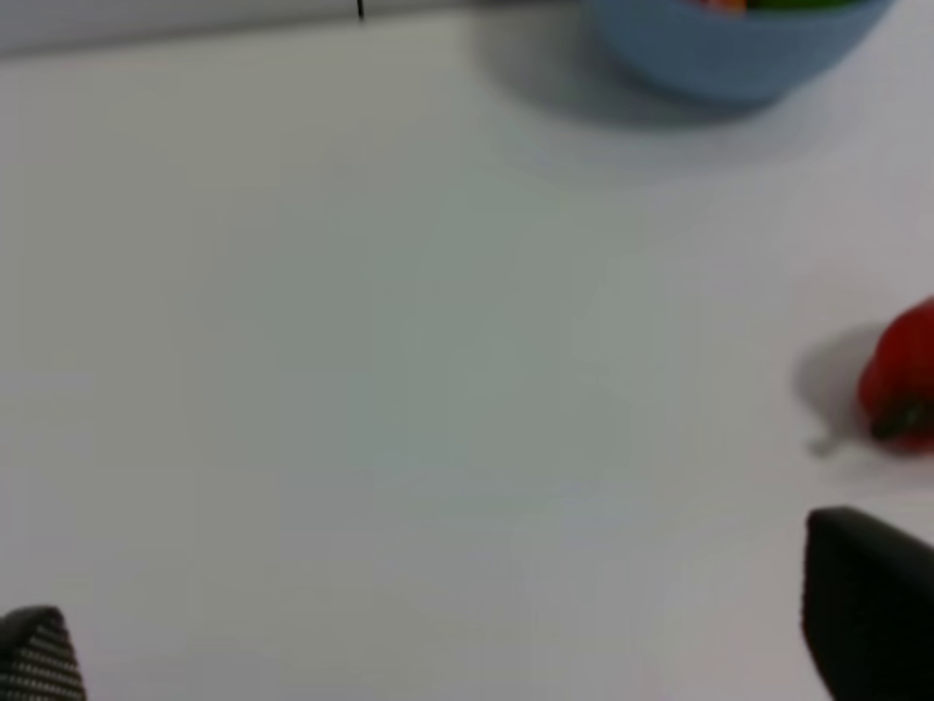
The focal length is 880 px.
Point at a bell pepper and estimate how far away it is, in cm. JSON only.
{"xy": [902, 374], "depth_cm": 39.2}
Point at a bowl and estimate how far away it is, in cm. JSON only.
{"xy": [728, 51], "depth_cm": 50.2}
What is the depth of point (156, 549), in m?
0.38
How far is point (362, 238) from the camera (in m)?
0.50
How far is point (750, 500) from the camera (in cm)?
39.2
